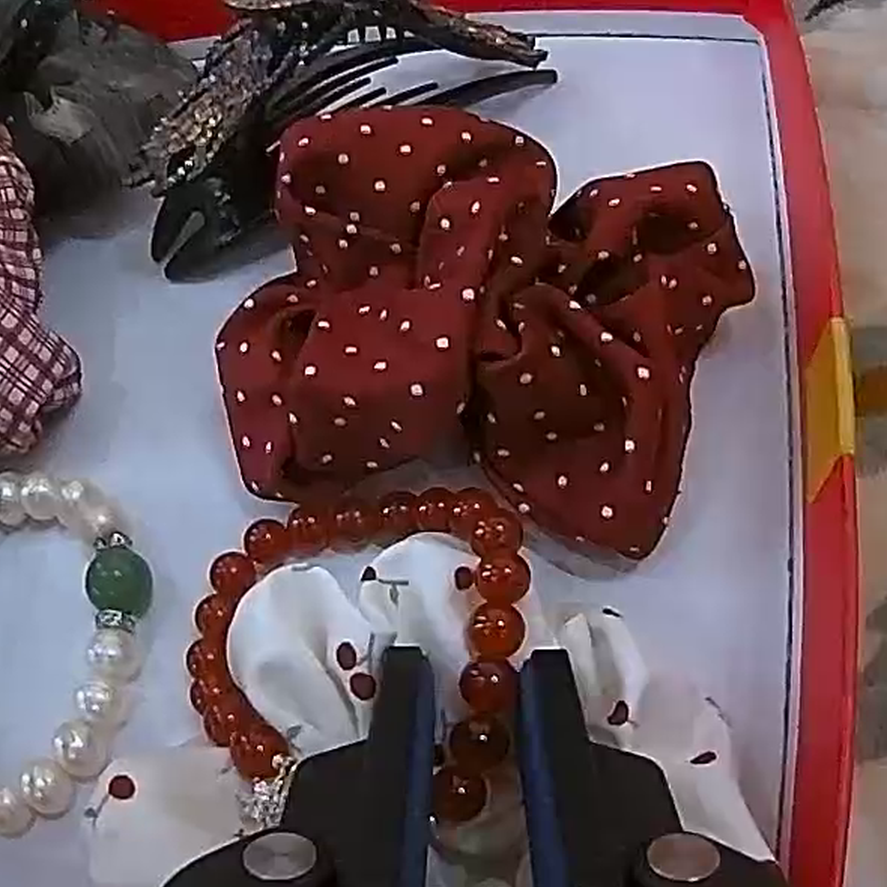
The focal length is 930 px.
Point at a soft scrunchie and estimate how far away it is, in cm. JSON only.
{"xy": [444, 311], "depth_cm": 13.2}
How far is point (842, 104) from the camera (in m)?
0.201
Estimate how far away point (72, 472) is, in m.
0.173
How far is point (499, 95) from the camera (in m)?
0.213
